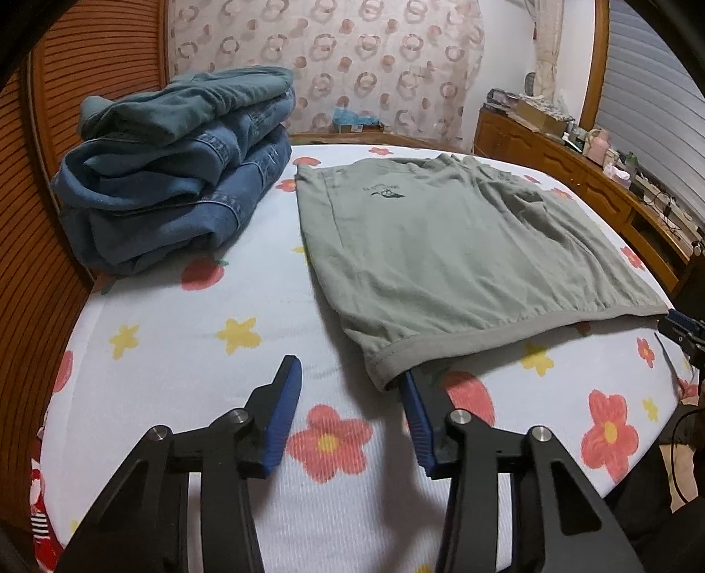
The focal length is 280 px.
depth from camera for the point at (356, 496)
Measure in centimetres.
The camera is 8.9 cm from the point at (356, 496).

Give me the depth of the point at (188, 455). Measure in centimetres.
Roughly 5.9 cm.

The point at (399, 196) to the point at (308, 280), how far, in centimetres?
Roughly 13.1 cm in a straight line.

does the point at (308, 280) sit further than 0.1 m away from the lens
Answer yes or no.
Yes

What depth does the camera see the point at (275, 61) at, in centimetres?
Estimated at 137.4 cm.

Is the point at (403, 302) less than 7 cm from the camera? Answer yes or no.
No

